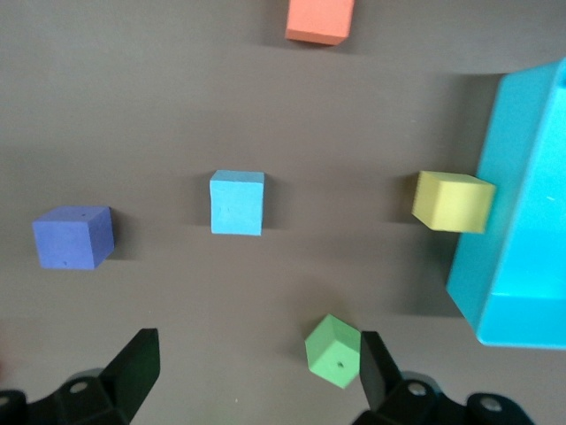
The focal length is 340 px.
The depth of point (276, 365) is 53cm.
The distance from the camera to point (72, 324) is 50cm.
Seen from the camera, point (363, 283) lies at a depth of 49cm.
